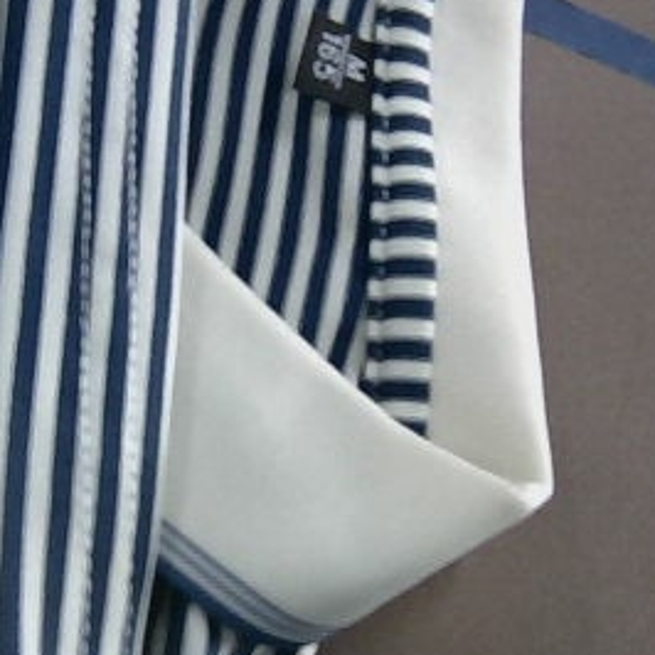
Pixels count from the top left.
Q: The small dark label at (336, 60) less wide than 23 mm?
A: yes
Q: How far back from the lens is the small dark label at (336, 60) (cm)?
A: 18.8 cm
